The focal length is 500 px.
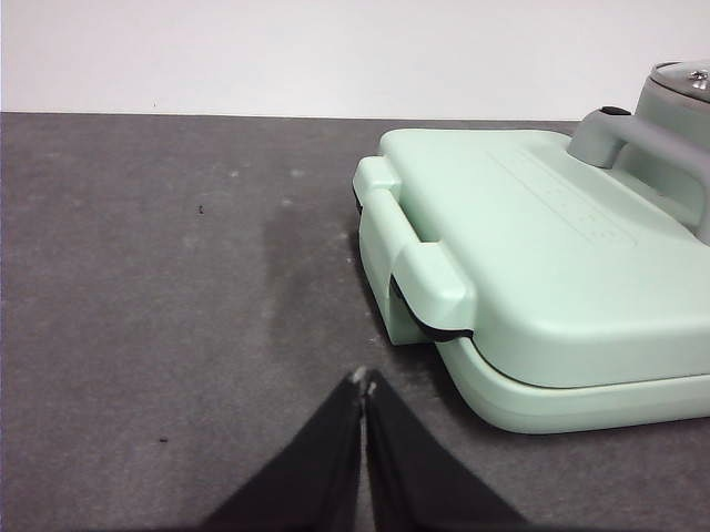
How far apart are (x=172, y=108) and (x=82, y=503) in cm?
54.1

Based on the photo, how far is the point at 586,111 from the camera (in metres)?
0.781

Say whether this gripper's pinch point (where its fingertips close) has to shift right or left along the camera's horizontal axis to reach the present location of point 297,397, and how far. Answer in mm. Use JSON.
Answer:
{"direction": "left", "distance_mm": 37}

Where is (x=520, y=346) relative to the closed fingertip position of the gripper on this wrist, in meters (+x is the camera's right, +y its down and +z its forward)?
(0.065, 0.004, 0.089)

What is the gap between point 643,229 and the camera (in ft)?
0.905

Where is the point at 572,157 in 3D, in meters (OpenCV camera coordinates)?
(0.152, -0.079, 0.366)

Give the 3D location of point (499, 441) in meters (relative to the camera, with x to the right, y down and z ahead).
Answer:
(0.070, 0.090, 0.259)

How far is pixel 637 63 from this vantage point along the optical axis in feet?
2.473

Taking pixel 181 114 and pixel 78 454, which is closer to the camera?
pixel 78 454

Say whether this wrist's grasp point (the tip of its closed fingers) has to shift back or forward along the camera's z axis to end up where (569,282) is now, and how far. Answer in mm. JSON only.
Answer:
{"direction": "forward", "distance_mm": 108}

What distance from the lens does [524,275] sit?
0.766ft

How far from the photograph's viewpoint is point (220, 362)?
11.42 inches

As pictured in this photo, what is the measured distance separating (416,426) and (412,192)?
0.785 feet

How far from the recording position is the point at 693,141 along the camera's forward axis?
1.074ft

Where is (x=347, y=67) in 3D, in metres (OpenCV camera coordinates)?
(-0.021, -0.263, 0.665)

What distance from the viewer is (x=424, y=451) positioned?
0.271ft

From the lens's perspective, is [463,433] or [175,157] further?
[175,157]

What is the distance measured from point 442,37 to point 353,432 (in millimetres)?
673

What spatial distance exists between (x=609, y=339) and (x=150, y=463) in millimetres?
210

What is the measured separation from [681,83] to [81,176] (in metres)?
0.503

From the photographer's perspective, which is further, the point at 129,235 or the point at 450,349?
the point at 129,235

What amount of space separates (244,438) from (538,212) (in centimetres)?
20.0

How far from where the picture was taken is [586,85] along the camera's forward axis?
2.481 feet

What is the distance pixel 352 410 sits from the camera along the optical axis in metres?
0.099

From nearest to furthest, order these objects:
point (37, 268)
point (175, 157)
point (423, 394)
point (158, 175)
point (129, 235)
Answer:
point (423, 394) → point (37, 268) → point (129, 235) → point (158, 175) → point (175, 157)

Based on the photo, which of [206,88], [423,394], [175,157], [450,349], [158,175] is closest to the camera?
[450,349]

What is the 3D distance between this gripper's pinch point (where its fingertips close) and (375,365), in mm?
178
